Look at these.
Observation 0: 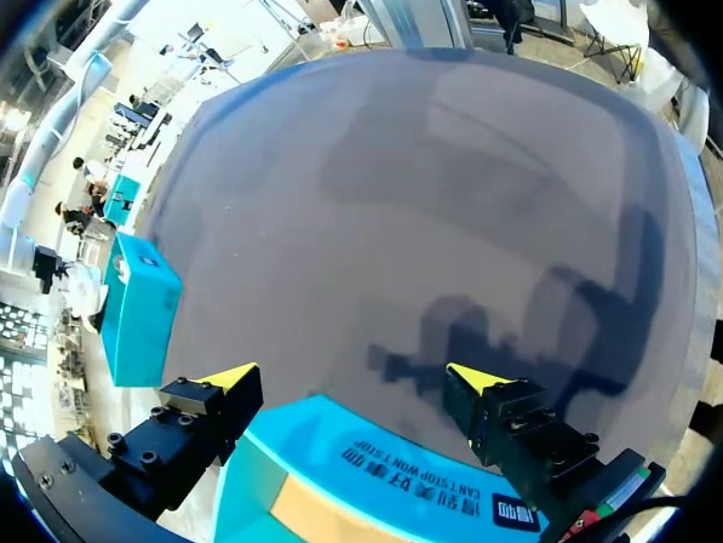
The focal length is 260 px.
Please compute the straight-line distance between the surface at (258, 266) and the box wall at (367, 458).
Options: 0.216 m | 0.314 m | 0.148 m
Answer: 0.314 m
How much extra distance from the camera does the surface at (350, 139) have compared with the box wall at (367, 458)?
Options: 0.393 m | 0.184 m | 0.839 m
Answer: 0.184 m
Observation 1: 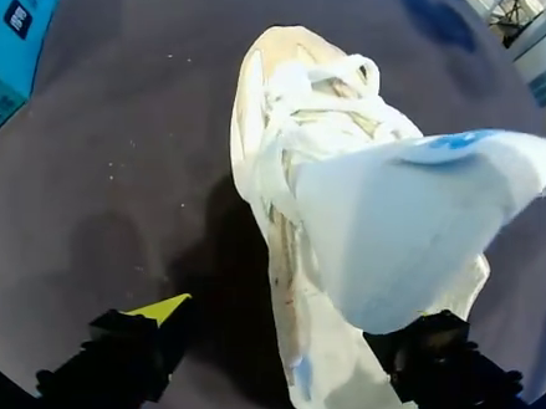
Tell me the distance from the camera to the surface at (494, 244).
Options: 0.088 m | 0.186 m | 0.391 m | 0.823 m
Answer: 0.186 m
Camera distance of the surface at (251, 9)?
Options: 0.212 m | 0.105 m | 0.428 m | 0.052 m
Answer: 0.212 m
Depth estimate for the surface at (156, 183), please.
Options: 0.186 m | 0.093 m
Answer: 0.186 m
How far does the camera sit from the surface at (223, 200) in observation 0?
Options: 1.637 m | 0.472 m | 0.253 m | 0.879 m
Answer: 0.472 m
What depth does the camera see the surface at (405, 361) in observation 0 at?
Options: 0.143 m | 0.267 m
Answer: 0.267 m
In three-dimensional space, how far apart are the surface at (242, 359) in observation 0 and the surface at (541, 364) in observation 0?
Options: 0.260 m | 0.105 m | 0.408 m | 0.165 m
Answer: 0.408 m
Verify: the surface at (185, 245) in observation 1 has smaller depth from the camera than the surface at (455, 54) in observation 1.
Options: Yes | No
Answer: Yes
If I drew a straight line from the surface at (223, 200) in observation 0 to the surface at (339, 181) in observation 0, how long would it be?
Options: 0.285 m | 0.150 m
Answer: 0.285 m
